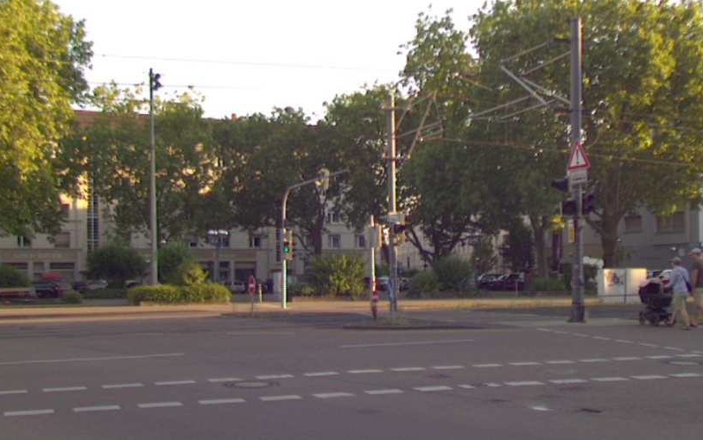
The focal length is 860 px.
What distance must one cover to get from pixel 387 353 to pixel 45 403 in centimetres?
721

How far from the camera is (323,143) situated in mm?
76969

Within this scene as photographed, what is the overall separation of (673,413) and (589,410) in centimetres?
84

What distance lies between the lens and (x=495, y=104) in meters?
56.8

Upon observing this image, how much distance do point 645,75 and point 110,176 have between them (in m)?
48.2

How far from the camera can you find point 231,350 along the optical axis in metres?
16.1

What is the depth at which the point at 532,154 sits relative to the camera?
5189 centimetres

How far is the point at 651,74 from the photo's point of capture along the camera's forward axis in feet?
160

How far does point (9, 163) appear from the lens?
38242 millimetres

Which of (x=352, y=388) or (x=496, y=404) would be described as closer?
(x=496, y=404)

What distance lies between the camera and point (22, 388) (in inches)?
436

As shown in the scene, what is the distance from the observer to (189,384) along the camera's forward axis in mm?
11484

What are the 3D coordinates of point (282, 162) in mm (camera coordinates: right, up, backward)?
(-5966, 4819, -74312)

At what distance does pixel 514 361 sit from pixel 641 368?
197 cm

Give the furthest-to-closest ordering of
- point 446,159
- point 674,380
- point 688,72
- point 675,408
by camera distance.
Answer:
point 446,159, point 688,72, point 674,380, point 675,408

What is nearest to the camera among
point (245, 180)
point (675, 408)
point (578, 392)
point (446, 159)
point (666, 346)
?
point (675, 408)

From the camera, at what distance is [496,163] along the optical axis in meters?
60.1

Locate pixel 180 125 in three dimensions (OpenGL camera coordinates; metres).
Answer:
(-14.43, 7.68, -72.90)

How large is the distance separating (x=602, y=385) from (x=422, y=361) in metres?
3.63

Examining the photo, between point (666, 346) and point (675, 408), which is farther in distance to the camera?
point (666, 346)

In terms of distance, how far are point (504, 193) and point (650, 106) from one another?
41.6ft

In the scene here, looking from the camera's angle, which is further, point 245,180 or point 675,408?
point 245,180

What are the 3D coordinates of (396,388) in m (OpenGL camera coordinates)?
(0.57, -2.08, -10.88)
